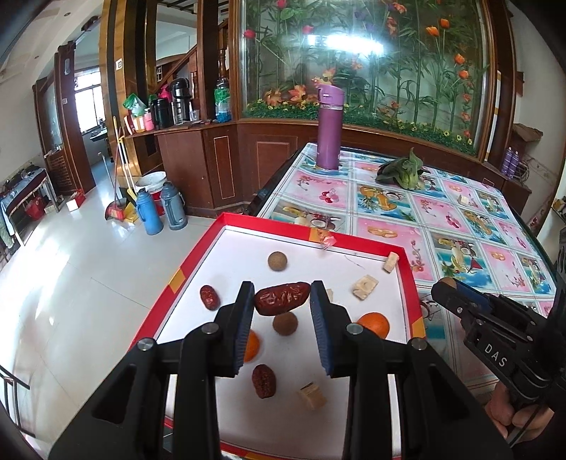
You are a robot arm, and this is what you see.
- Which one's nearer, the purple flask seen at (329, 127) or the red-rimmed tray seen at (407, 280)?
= red-rimmed tray
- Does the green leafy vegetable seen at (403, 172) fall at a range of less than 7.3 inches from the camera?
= No
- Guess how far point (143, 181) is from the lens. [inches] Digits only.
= 61.5
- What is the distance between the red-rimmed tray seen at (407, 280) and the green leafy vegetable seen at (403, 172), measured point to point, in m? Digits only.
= 0.332
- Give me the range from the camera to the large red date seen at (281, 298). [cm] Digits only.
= 11.3
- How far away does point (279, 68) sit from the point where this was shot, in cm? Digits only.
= 111.5
